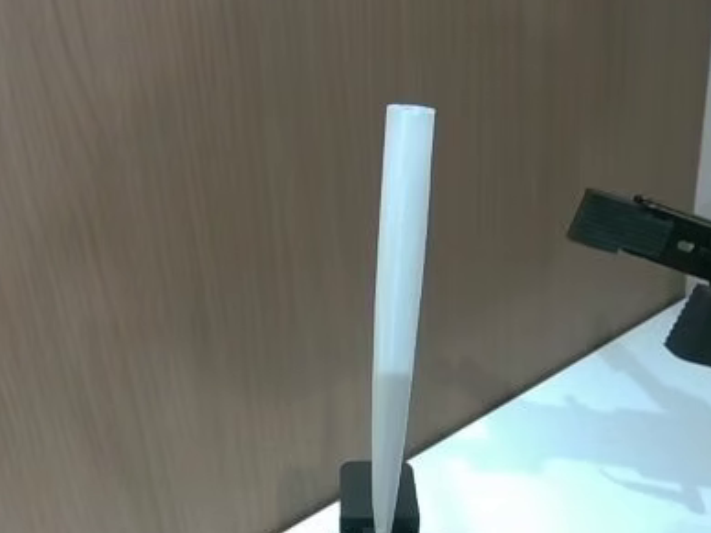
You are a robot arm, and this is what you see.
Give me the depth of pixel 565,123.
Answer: 0.627 m
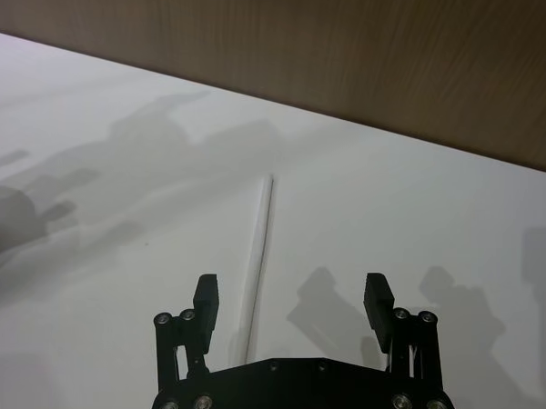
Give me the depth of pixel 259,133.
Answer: 0.367 m
